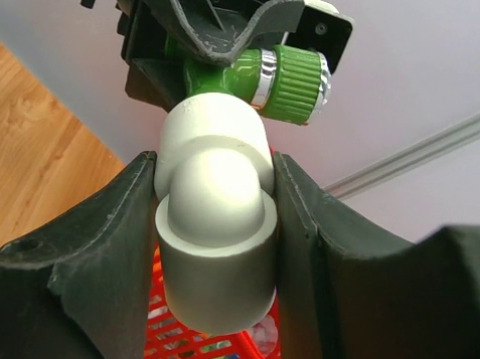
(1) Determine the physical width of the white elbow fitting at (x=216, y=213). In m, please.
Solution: 0.032 m.
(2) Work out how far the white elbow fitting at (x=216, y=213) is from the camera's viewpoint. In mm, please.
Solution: 108 mm.
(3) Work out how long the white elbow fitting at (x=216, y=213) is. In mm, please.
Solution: 72 mm.
